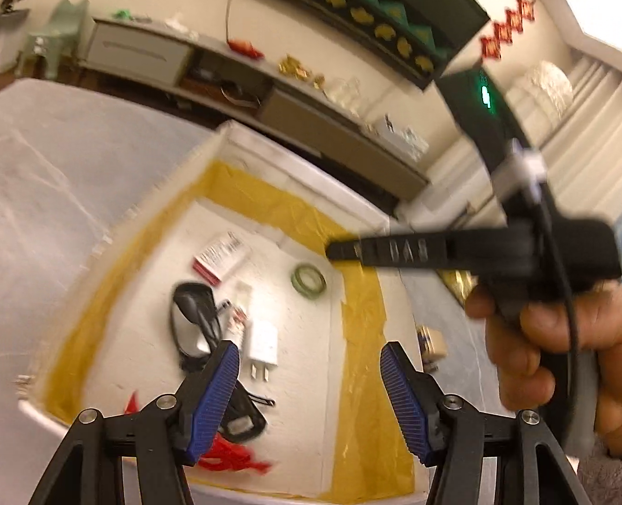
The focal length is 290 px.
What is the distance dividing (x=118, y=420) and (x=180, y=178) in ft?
0.581

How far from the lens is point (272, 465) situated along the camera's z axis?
189mm

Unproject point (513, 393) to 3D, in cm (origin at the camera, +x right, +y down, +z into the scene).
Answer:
(10.7, 7.2, 10.8)

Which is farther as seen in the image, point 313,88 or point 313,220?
point 313,88

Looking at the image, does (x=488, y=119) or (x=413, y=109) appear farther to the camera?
(x=413, y=109)

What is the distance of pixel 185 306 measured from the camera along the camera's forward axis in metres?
0.219

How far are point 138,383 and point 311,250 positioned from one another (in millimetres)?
265

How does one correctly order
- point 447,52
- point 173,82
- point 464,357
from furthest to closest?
point 447,52 → point 173,82 → point 464,357

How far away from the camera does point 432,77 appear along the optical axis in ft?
4.678

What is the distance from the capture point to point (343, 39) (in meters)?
1.331

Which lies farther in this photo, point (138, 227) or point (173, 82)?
point (173, 82)

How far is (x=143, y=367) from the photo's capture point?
187 millimetres

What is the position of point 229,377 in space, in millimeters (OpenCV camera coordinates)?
(-32, 48, 100)

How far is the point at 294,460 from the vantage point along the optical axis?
0.203m

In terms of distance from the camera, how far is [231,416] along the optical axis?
18.2cm

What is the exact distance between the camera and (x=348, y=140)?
148.9 centimetres

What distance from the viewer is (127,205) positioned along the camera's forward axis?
27.8 cm

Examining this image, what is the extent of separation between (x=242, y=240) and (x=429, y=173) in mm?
1827

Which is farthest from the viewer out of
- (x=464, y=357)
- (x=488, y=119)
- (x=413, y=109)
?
(x=413, y=109)

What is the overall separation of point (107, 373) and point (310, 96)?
57.75 inches

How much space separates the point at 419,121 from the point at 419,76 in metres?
0.387

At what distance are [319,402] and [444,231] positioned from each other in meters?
0.229

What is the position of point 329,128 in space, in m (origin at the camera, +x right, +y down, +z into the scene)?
(0.100, -0.670, 1.433)
